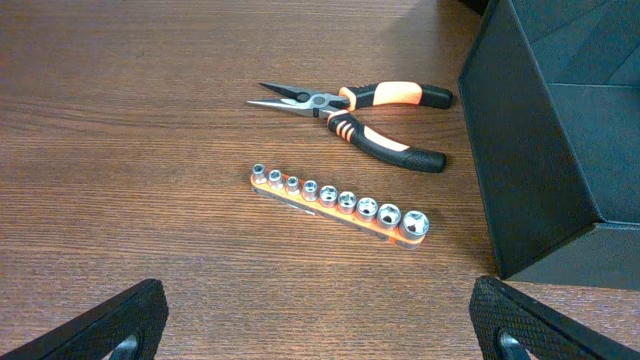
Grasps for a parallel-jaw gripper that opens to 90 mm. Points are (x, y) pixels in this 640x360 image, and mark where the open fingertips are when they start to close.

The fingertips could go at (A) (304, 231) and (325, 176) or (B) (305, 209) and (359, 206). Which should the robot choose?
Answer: A

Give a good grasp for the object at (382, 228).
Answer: [[322, 231], [342, 186]]

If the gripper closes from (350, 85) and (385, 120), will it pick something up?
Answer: Yes

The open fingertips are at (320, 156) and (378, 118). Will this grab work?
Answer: Yes

